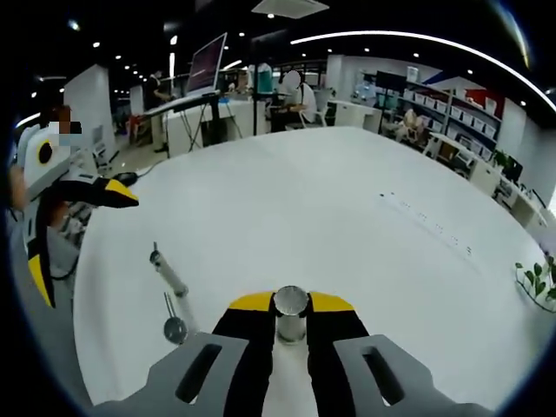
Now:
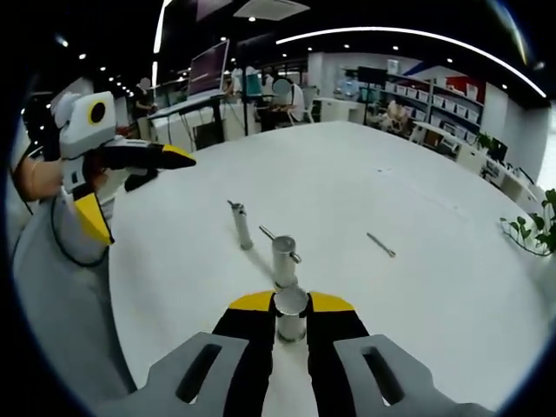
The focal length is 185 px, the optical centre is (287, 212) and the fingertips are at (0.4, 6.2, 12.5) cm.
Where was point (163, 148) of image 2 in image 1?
[107, 185]
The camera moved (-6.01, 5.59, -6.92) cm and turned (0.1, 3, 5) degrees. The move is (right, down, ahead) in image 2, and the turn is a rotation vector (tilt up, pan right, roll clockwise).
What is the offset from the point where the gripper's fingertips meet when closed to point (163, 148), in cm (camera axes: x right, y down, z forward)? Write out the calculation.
Same point in image 1: (107, 185)
Lens distortion: too large to triangulate
Estimated depth ≈ 17.5 cm
Right of the camera ≈ -14.8 cm
Down from the camera ≈ -7.7 cm
Offset = (right, down, depth) − fingertips = (-14.8, -7.7, 17.5) − (0.4, 6.2, 12.5) = (-15.2, -13.9, 5.0) cm
Between the fingers? no
